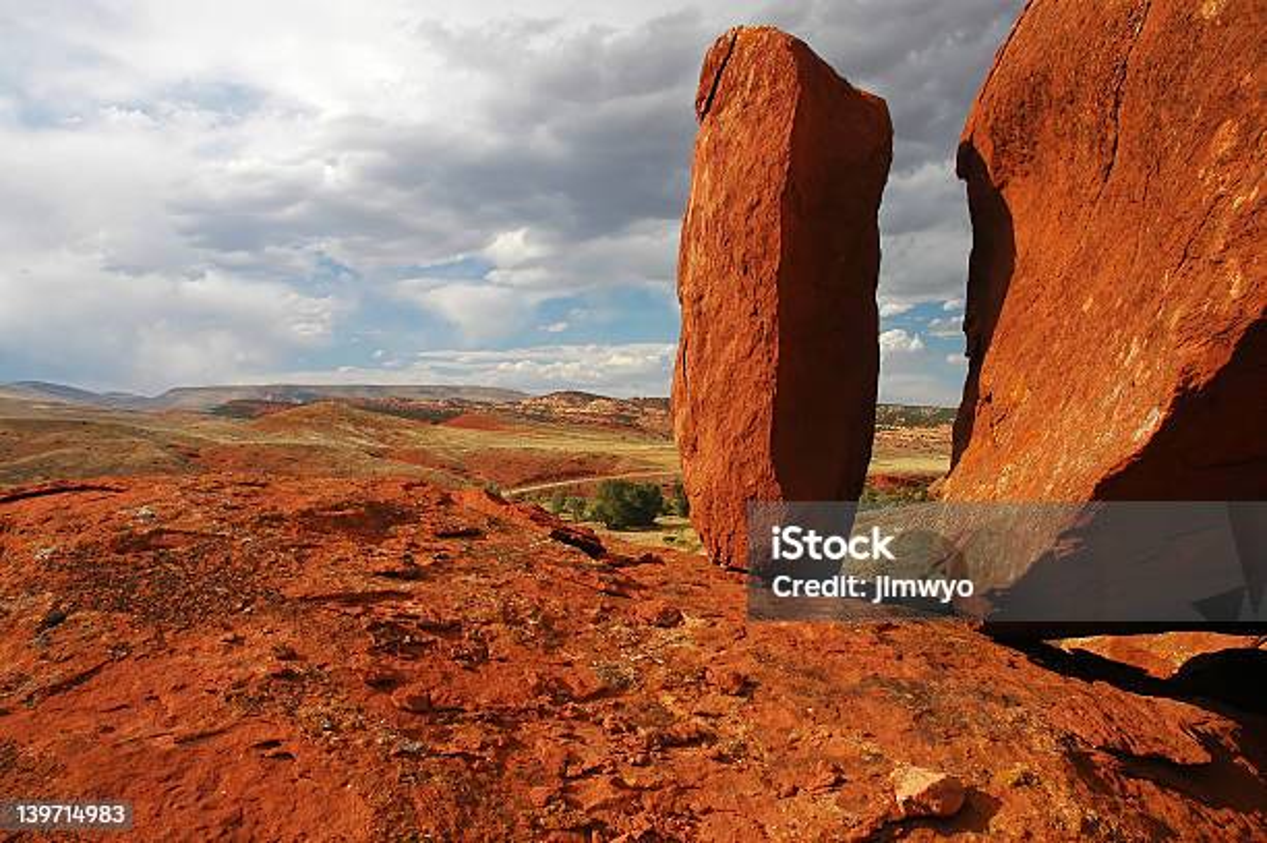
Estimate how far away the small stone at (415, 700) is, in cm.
776.8
